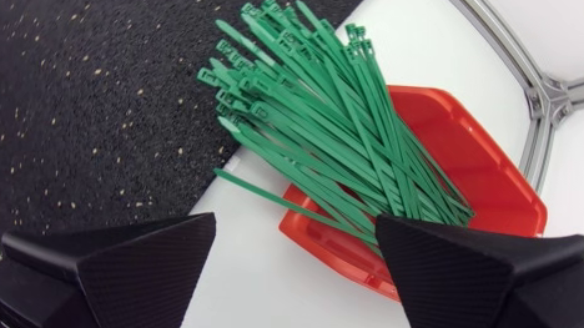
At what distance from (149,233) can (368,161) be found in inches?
7.25

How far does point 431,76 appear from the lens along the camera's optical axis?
31.9 cm

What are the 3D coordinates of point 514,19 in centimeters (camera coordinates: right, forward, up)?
(36.5, 31.1, 23.1)

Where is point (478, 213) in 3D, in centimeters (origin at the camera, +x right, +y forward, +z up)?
(21.7, 27.8, -6.2)

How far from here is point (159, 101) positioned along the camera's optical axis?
242mm

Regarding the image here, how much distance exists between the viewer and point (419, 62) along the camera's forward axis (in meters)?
0.316

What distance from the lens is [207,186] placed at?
0.252m

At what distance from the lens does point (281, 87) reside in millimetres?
177

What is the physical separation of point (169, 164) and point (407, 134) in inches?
8.46

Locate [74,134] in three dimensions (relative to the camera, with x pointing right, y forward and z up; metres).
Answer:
(-0.218, 0.222, 0.026)

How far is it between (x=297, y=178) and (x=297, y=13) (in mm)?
187

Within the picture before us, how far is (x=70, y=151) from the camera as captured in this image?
22.0cm

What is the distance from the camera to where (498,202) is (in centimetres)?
23.9

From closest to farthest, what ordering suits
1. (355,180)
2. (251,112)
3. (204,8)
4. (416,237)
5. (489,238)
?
(489,238) < (416,237) < (251,112) < (355,180) < (204,8)

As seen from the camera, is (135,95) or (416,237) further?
(135,95)

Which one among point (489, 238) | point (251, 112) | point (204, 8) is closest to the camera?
point (489, 238)

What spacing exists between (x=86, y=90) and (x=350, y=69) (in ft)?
0.831

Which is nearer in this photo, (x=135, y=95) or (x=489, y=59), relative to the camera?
(x=135, y=95)

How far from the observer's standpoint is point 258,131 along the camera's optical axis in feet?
0.603

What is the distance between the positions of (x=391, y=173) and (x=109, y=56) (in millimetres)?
296

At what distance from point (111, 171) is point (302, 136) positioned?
183 millimetres

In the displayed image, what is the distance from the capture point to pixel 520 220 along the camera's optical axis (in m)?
0.222

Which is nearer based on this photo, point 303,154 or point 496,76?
point 303,154
